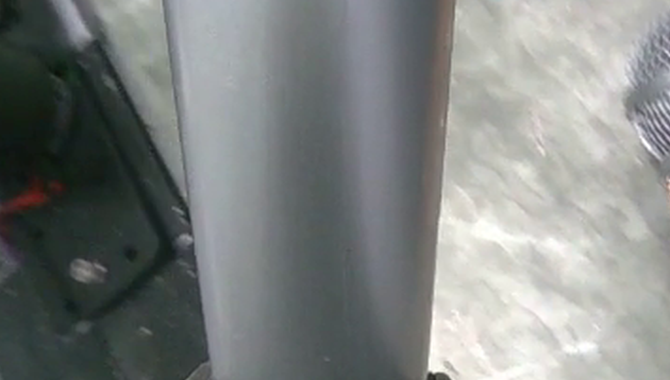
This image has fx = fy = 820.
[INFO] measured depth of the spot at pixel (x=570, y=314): 27.1 cm.
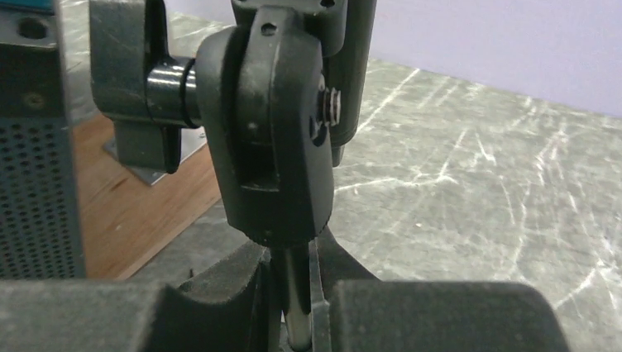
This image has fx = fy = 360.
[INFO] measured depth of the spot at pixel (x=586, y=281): 34.4 cm.
